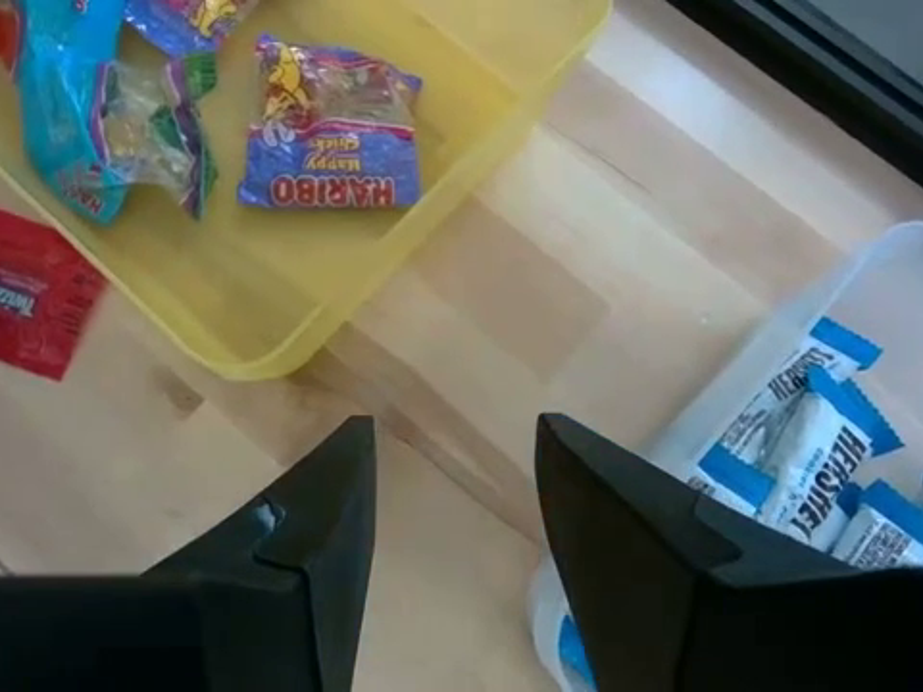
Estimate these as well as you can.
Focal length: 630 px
Estimate the purple packet seen at (331, 156)'s real width, not how big it looks in the image.
a: 8.6 cm b: 4.3 cm c: 3.0 cm d: 6.1 cm
Answer: d
Please tell me the depth of the purple packet seen at (331, 156) as seen from the camera.
a: 24.1 cm b: 15.6 cm
Answer: a
